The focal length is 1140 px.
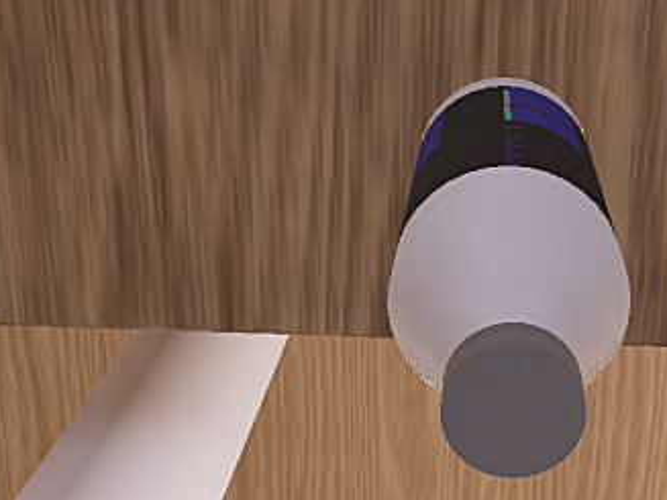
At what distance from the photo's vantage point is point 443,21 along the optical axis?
39.8cm

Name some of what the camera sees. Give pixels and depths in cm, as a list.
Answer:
- bottle (508,276): 25.3 cm

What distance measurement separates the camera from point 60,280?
1.475ft

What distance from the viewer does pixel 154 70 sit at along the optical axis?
41.8cm

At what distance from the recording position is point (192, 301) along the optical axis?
1.462 feet

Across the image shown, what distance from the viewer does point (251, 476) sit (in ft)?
4.198
